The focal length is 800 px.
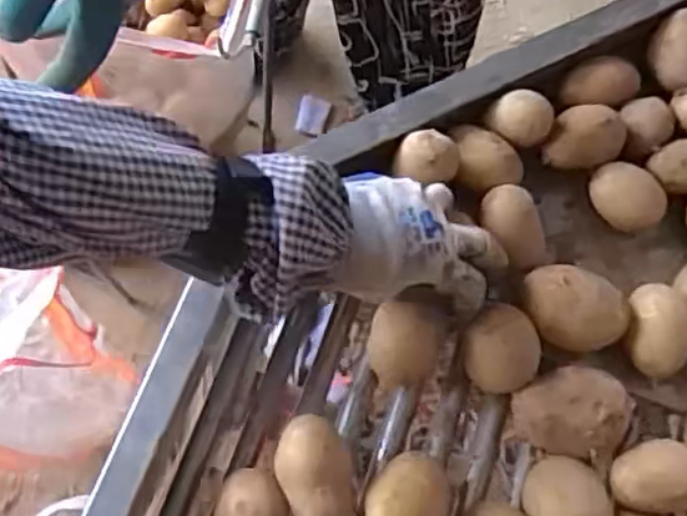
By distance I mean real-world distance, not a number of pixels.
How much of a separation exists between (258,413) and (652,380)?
0.29m

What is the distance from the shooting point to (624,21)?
2.146 ft

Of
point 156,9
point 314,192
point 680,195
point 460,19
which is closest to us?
point 314,192

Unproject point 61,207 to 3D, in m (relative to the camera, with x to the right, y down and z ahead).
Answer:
(-0.135, -0.024, 0.372)

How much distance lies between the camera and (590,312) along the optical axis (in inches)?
22.96

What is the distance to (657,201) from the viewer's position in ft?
2.07

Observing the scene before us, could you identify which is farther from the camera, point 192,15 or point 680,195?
point 192,15

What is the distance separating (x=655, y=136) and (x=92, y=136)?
0.46m

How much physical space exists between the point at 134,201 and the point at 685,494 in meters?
0.40

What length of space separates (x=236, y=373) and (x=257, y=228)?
0.496 feet

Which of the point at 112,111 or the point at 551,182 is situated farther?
the point at 551,182

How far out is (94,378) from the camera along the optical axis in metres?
1.07

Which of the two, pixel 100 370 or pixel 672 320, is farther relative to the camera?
pixel 100 370

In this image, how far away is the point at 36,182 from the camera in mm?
363

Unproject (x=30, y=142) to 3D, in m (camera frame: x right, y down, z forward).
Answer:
(-0.144, -0.053, 0.356)

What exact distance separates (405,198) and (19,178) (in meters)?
0.26

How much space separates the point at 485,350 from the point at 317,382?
0.412 feet

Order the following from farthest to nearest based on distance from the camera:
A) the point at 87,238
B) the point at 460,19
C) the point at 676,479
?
the point at 460,19
the point at 676,479
the point at 87,238

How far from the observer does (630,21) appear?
0.66 m

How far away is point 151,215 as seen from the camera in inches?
15.84

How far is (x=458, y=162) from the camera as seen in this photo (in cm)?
59.3

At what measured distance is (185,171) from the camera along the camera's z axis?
0.42m

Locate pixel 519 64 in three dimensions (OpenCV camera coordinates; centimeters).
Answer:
(13.5, -15.0, 63.0)
